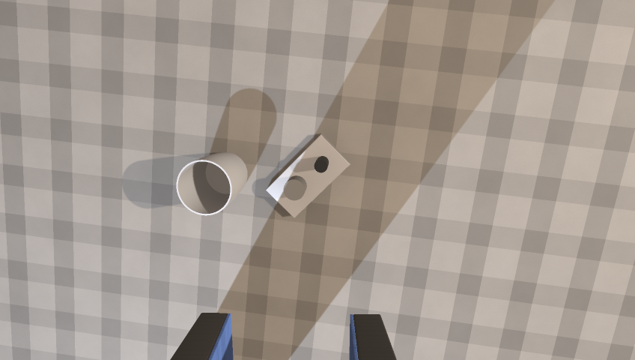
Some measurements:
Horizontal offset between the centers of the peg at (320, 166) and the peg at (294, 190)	3.0 centimetres
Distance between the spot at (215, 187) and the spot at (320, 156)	10.0 centimetres
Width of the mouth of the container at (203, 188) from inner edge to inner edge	4.1 centimetres
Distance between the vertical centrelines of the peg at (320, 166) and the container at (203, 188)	8.8 centimetres
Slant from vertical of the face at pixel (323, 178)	90°
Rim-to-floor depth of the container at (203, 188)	5.6 centimetres
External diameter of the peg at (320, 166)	1.1 centimetres
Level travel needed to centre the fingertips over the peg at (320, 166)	1.5 centimetres
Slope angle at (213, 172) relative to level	0°
